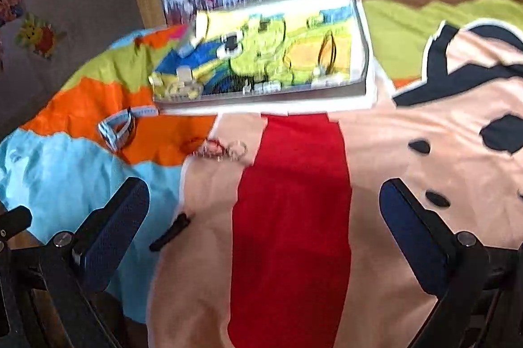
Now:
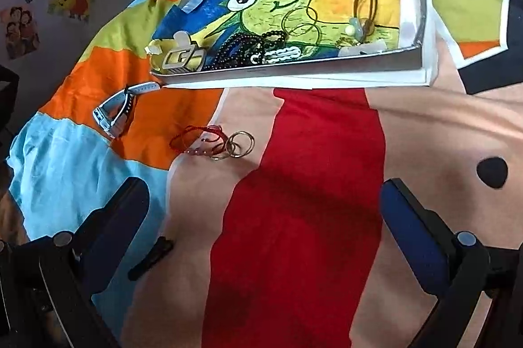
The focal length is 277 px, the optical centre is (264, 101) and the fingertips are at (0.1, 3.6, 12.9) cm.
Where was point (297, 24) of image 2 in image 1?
[276, 70]
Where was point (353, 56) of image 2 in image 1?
[318, 87]
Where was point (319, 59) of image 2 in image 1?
[294, 90]
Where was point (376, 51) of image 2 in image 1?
[335, 83]
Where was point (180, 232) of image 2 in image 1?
[196, 209]
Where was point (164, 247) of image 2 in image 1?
[182, 223]
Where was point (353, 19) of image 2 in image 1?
[317, 65]
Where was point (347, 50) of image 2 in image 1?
[315, 82]
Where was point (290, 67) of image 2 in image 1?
[272, 96]
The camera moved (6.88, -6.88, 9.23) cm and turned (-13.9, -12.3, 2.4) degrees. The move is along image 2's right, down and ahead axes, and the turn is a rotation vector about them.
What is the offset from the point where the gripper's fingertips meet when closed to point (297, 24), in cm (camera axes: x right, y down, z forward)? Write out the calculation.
In image 1: (276, 70)
Lens distortion: small
Without the rotation = (276, 70) rotated by (13.9, 12.3, -2.4) degrees = (337, -6)
Disparity in x = 337 - 297 = 40 px
Pixels from centre = 337 - 264 = 73 px
Depth = (focal length * move right - pixels from centre * move ahead) / disparity = (277 * 6.88 - 73 * 9.23) / 40 = (1905.76 - 673.79) / 40 = 1231.97 / 40 = 30.8 cm
Right of the camera: about 3.9 cm
Down from the camera: about -8.8 cm
From the fingertips = (right, down, depth) - fingertips = (3.9, -8.8, 30.8) - (0.1, 3.6, 12.9) = (3.8, -12.4, 17.9) cm
Is that point where the fingertips would close? no
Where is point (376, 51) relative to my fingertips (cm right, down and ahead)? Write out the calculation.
In image 1: (335, 83)
Lens distortion: small
Without the rotation = (335, 83) rotated by (13.9, 12.3, -2.4) degrees = (407, 3)
Disparity in y = 3 - 51 = -48 px
Pixels from centre = 3 - 101 = -98 px
Depth = (focal length * move down - pixels from centre * move ahead) / disparity = (277 * (-6.88) - (-98) * 9.23) / (-48) = (-1905.76 - (-904.54)) / (-48) = -1001.22 / (-48) = 20.9 cm
Right of the camera: about 9.1 cm
Down from the camera: about -4.0 cm
From the fingertips = (right, down, depth) - fingertips = (9.1, -4.0, 20.9) - (0.1, 3.6, 12.9) = (9.0, -7.6, 8.0) cm
Is that point where the fingertips would close? no
